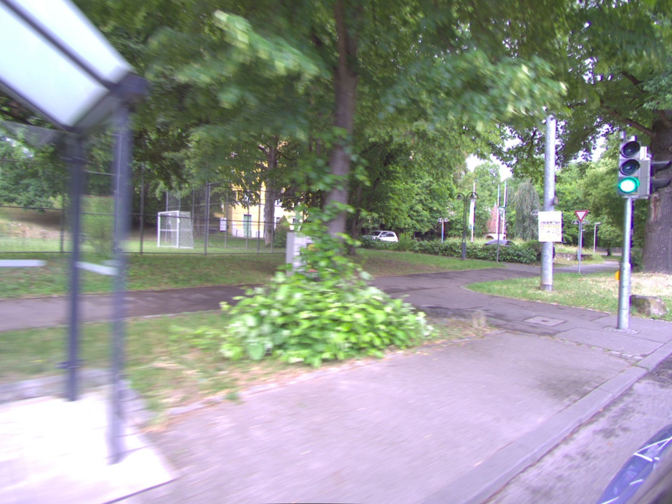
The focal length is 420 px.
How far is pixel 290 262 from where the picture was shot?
545 centimetres

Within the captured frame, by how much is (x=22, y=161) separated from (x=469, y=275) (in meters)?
15.5

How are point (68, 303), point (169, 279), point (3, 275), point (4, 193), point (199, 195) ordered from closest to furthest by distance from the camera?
point (68, 303) → point (3, 275) → point (169, 279) → point (4, 193) → point (199, 195)

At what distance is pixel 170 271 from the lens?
1105 centimetres

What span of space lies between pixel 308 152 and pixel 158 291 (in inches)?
214

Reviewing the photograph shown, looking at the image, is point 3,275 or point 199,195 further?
point 199,195

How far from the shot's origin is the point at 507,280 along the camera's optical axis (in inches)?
568

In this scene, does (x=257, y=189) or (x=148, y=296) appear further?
(x=257, y=189)

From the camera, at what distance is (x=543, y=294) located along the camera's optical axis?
11.2m

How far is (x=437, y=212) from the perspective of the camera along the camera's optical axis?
2186 inches

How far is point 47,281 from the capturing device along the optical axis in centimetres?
889

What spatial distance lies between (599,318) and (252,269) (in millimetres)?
9188

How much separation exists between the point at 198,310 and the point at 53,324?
7.31 feet

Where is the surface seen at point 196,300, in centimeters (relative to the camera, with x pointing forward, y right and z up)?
(832, -284, -94)

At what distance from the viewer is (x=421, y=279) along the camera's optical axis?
47.2ft

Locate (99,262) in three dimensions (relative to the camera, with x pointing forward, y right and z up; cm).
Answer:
(1095, -640, -27)

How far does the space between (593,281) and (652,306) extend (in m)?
5.24

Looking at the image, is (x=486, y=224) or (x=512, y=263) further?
(x=486, y=224)

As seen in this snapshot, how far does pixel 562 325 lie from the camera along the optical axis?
25.4 feet

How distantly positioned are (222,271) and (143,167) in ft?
18.3

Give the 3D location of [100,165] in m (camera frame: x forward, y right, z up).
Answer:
(11.76, -6.86, 2.42)

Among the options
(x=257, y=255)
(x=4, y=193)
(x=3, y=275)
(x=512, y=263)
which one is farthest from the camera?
(x=4, y=193)

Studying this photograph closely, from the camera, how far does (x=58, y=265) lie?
1005 centimetres
